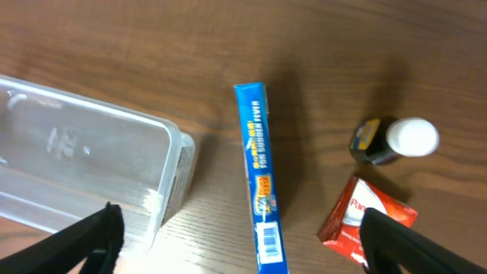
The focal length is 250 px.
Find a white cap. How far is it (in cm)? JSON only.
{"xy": [396, 140], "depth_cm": 20.3}
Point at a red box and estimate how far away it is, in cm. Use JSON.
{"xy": [348, 235], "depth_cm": 26.4}
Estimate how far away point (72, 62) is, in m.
0.354
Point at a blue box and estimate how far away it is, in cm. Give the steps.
Position in the image: (257, 175)
Endpoints: (247, 181), (273, 177)
Apparent size = sqrt((273 - 247)**2 + (181 - 177)**2) = 26 px
Physical size ~ 2.2 cm
Distance from the camera = focal length * physical size / apparent size = 250 * 2.2 / 26 = 21.2 cm
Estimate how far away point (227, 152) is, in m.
0.321
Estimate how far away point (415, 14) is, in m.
0.309
